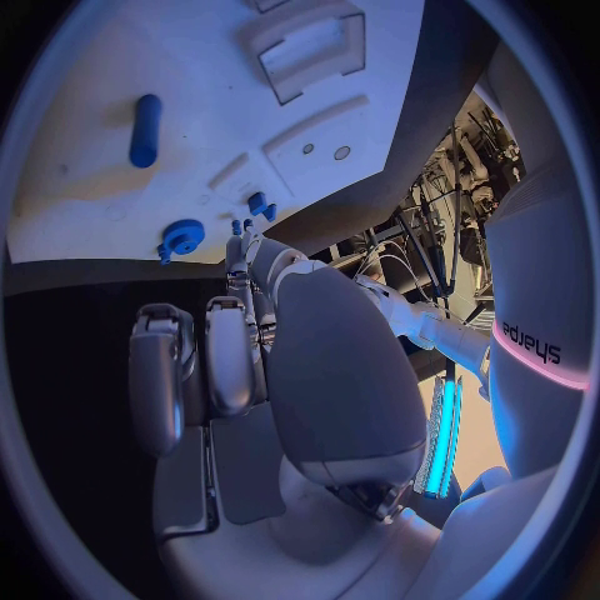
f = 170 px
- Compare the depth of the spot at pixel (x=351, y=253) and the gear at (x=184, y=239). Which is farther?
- The spot at pixel (x=351, y=253)
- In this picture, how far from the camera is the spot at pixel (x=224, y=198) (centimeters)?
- Roughly 18.1 centimeters
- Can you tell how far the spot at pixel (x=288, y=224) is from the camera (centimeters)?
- Roughly 34.2 centimeters
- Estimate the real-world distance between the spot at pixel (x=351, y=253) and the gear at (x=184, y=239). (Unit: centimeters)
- Roughly 177.5 centimeters
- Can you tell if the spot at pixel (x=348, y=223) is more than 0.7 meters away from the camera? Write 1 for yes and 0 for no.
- 0
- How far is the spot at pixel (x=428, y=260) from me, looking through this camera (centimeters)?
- Roughly 57.1 centimeters
